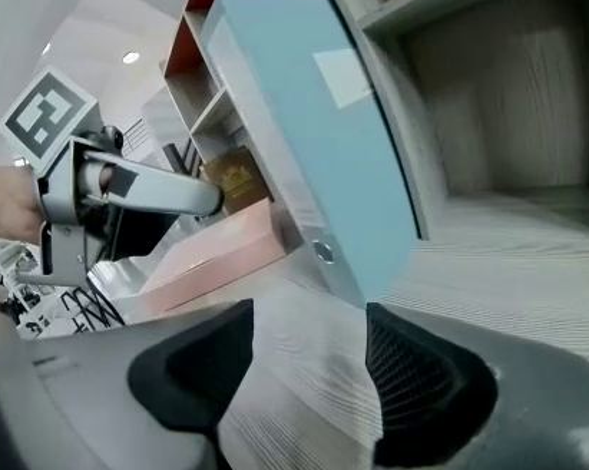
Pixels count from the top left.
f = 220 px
Please compute the straight-line distance between pixel <429, 129> and pixel <394, 156>. Answer in metres.
0.114 meters.
Who's farther from the camera here, pixel <470, 168> or pixel <128, 125>?
Pixel <128, 125>.
Which has the lower depth value, pixel <311, 105> or pixel <165, 303>?
Pixel <311, 105>.
For the log: distance between pixel <128, 125> and pixel <470, 168> (metres)?
6.013 meters.
distance from pixel <311, 105> to pixel <287, 136> (metres)?
0.036 meters.
Which has the lower depth value, pixel <429, 129> or pixel <287, 136>?
Pixel <287, 136>.
Guess how far pixel <394, 156> is from the lens. Answer in metres.
0.222 meters.
